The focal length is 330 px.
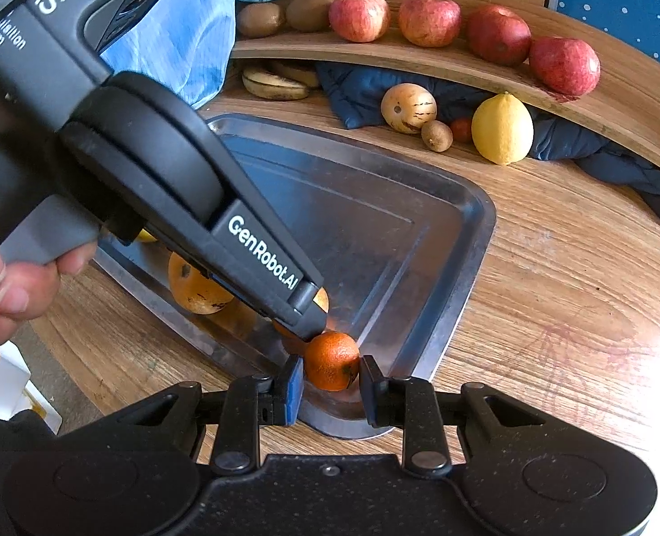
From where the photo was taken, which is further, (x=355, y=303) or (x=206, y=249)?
(x=355, y=303)

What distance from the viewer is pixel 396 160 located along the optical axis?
25.2 centimetres

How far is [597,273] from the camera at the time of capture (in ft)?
0.633

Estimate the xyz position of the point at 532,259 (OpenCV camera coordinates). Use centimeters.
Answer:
(14.4, -0.8, 20.6)

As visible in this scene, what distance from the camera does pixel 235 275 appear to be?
0.076 m

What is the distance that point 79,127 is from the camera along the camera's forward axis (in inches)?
1.75

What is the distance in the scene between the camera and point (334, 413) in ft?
0.504

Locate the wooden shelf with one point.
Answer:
(619, 96)

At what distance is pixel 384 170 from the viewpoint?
10.21 inches

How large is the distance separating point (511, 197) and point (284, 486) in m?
0.267

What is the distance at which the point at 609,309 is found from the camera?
176 millimetres

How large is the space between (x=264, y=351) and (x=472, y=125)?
0.248 meters

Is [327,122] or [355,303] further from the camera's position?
[327,122]

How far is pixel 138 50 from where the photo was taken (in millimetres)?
258

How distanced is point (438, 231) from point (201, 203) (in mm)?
194

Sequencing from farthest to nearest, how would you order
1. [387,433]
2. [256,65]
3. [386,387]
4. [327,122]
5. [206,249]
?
1. [256,65]
2. [327,122]
3. [387,433]
4. [386,387]
5. [206,249]

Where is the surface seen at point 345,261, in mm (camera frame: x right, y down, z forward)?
(10, -4, 218)

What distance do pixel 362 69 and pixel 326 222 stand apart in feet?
0.582
